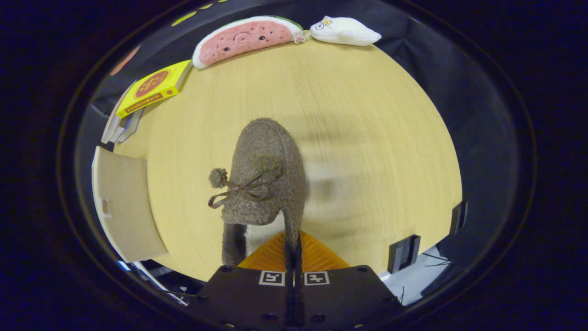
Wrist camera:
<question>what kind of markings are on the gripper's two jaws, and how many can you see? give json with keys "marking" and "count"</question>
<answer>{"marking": "black and white square tags", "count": 2}</answer>
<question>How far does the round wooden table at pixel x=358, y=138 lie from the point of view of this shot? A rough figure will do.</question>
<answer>21 centimeters</answer>
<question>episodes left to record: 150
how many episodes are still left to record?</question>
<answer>150 episodes</answer>
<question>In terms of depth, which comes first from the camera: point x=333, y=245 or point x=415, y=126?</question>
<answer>point x=333, y=245</answer>
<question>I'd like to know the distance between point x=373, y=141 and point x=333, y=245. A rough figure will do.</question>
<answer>19 centimeters</answer>
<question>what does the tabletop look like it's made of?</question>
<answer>light-coloured wood</answer>
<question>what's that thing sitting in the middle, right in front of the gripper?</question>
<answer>a fuzzy brownish-grey slipper</answer>
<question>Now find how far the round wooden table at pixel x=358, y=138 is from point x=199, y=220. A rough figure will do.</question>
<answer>29 centimeters</answer>
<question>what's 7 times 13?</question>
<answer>91</answer>
